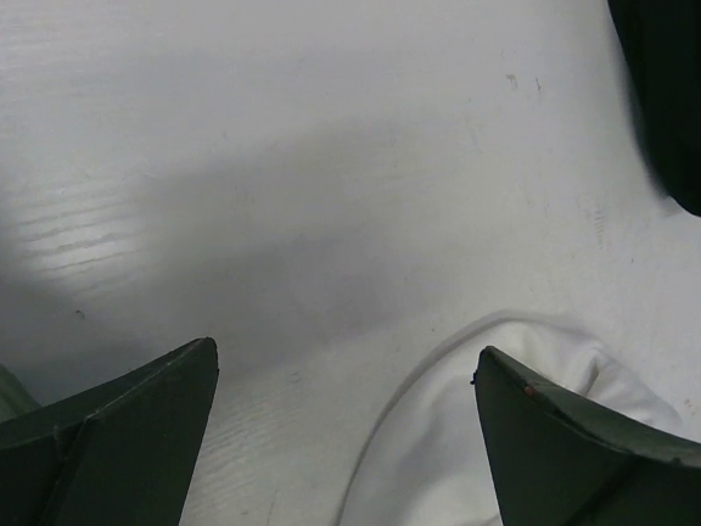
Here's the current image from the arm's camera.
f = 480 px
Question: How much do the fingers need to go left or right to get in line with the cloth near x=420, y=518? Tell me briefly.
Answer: 3.3 centimetres right, more or less.

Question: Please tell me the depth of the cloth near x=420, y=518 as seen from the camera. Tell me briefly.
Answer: Roughly 21.5 centimetres from the viewpoint.

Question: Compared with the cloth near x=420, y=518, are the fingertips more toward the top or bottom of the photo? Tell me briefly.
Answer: The fingertips are closer to the top edge than the cloth near x=420, y=518.

